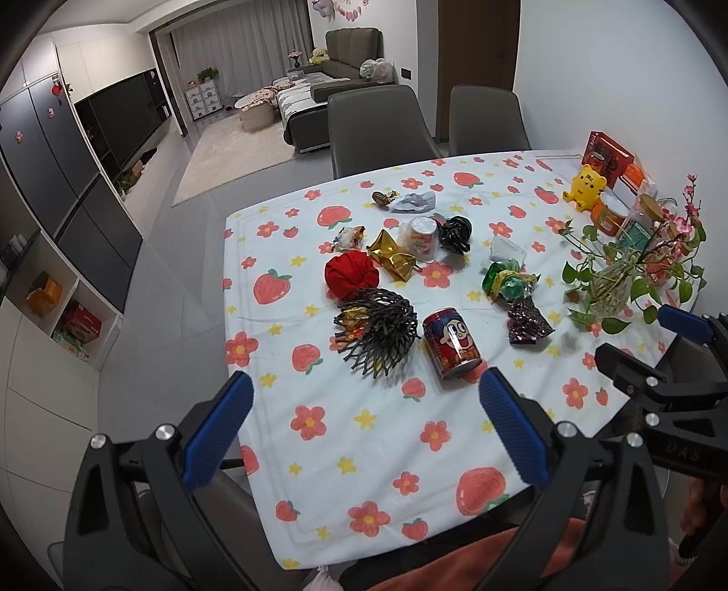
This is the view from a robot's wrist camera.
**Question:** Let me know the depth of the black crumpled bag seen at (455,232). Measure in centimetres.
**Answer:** Approximately 50.2 cm.

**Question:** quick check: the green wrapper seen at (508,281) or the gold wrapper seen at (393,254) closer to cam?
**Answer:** The green wrapper.

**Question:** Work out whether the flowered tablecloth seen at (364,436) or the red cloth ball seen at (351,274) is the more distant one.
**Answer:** The red cloth ball.

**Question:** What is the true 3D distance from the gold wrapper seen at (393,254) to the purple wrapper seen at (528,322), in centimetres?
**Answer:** Approximately 26.4 cm.

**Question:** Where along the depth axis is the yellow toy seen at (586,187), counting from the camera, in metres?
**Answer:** Approximately 0.563 m.

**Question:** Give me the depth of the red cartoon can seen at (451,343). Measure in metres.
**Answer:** Approximately 0.364 m.

